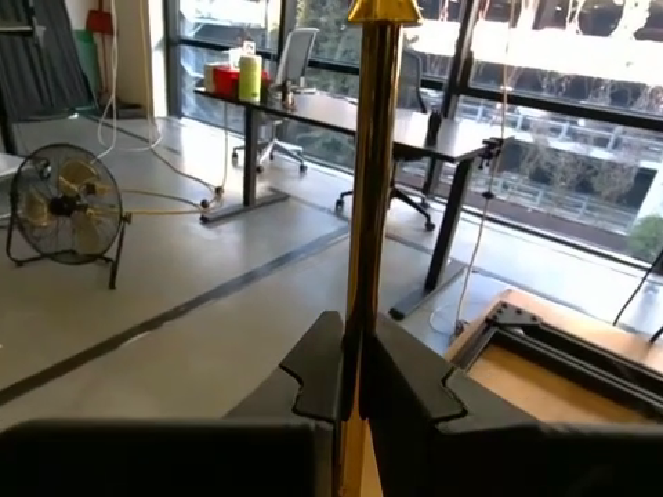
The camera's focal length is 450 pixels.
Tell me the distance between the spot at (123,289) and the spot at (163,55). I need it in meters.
3.44 meters
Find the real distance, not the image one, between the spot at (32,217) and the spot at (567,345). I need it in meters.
2.16 meters
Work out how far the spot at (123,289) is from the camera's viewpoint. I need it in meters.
2.00 meters
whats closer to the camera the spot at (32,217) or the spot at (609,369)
the spot at (609,369)
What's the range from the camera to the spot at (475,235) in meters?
3.07 meters
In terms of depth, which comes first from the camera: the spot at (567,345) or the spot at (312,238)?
the spot at (567,345)
